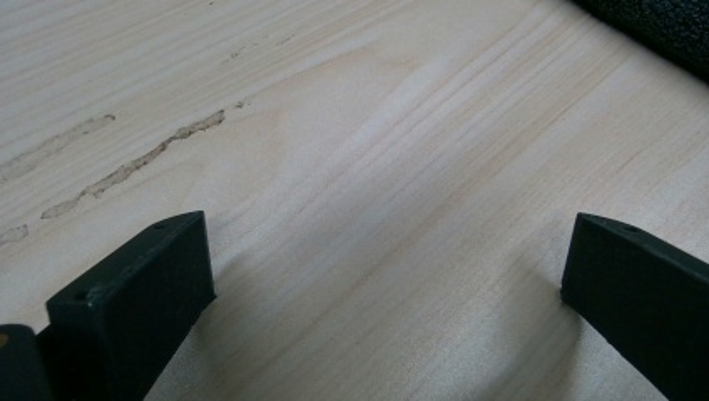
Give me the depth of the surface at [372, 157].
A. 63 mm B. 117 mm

B. 117 mm

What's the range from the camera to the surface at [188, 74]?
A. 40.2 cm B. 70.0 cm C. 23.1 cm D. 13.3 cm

D. 13.3 cm

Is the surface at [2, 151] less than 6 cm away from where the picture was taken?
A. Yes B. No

B. No

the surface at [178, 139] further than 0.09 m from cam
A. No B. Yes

B. Yes

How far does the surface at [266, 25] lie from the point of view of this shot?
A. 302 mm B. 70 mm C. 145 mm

C. 145 mm

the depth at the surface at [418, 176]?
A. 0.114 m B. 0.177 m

A. 0.114 m

